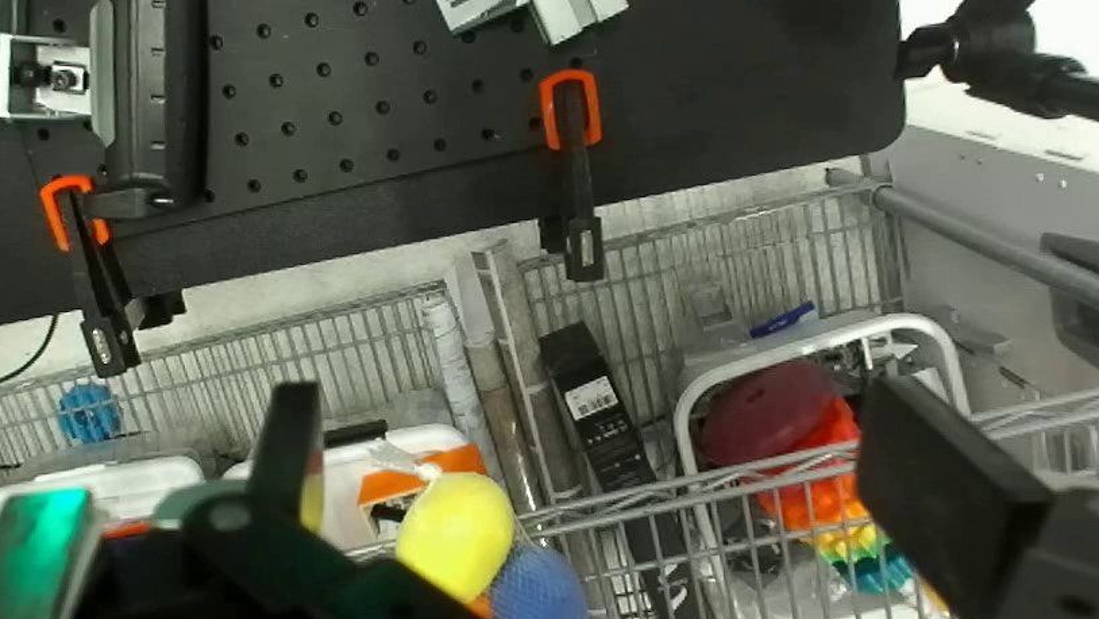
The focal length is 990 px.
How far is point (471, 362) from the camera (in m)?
1.182
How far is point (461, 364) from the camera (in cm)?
117.4
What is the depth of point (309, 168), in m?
0.533
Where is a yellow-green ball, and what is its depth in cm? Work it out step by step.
Position in the image: (458, 525)
Endpoints: (415, 502), (505, 559)
Apparent size = √((505 - 415)² + (559 - 502)²) = 107 px
Actual size ≈ 6.3 cm
Depth = focal length · actual size / apparent size = 990 · 6.3 / 107 = 58.3 cm
